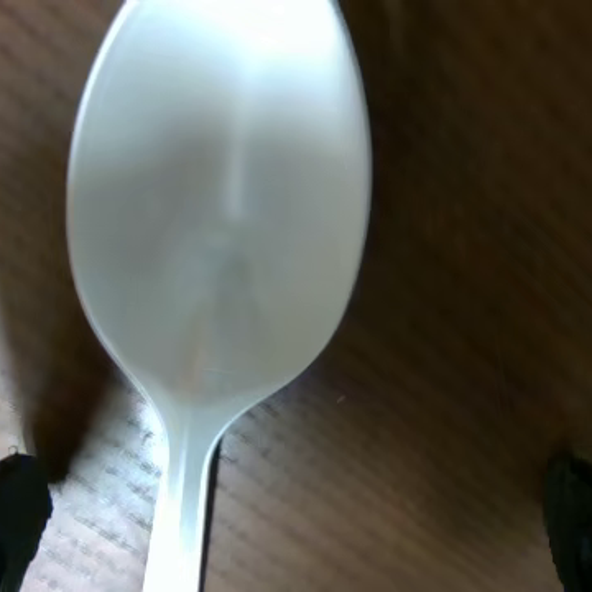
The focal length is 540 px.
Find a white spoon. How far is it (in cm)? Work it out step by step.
Location: (221, 166)
Opposite edges: (81, 296), (347, 296)
Span in pixels = 347 - 81 = 266 px
True span ≈ 3.8 cm
Distance from the camera = focal length * true span / span in pixels = 540 * 3.8 / 266 = 7.7 cm
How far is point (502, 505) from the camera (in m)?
0.10
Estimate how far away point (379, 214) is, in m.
0.08
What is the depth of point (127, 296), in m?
0.08
